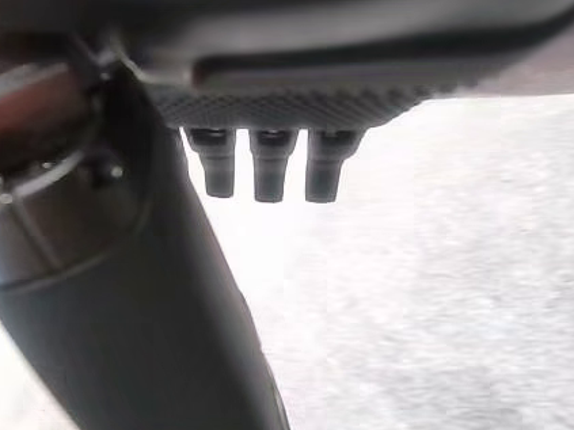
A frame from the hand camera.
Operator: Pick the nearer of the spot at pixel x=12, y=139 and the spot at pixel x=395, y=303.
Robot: The spot at pixel x=12, y=139.
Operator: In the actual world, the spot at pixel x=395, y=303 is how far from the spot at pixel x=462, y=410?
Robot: ~0.148 metres.
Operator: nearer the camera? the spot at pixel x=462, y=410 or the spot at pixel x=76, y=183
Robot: The spot at pixel x=76, y=183.
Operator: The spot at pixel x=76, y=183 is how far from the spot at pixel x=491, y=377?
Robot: ~0.515 metres.
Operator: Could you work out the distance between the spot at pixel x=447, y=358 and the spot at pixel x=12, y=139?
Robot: ~0.527 metres.
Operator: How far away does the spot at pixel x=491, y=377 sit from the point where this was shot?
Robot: ~0.469 metres.
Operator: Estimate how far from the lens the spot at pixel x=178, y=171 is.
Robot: ~0.069 metres.
